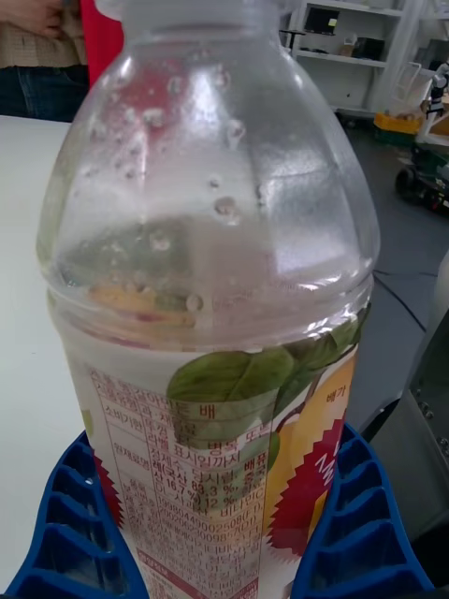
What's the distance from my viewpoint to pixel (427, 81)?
382 cm
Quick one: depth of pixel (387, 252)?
224 cm
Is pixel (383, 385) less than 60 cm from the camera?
no
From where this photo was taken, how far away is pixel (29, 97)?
84 cm
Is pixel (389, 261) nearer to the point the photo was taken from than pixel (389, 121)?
yes
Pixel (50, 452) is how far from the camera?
19 cm
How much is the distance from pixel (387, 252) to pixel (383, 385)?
113 cm
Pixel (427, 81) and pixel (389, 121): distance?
66 cm
